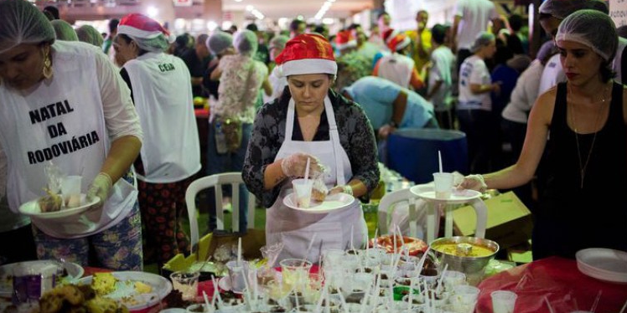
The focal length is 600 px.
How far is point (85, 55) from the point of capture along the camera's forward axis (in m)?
2.65

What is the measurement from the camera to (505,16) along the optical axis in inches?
413

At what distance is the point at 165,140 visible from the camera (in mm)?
4367

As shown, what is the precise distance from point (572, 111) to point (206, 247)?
1985mm

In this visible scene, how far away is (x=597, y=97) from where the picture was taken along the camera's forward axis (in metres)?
2.78

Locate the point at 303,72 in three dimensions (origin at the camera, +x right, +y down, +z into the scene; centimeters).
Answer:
(-5, -40, 285)

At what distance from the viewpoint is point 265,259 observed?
8.23 feet

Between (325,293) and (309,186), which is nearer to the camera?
(325,293)

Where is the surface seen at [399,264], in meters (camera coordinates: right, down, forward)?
(0.34, 0.43, 2.38)

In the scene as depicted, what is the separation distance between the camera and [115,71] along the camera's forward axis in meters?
2.75

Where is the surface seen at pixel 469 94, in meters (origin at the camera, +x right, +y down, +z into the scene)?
(1.96, -0.78, 7.50)

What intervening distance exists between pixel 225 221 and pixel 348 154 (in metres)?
3.84

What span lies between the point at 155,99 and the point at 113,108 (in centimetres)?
157

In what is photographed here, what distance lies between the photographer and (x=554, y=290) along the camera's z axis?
2348mm

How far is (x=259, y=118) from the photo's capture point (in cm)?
302

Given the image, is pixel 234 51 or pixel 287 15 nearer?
pixel 234 51

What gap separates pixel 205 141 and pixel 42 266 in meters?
4.73

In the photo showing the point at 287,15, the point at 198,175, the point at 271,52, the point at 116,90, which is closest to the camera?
the point at 116,90

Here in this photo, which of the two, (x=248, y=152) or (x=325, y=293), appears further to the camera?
(x=248, y=152)

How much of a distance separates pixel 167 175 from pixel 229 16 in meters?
25.8

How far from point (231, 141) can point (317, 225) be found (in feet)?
9.67

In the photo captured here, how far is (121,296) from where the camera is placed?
2166mm

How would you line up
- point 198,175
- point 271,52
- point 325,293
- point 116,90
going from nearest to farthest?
point 325,293, point 116,90, point 198,175, point 271,52
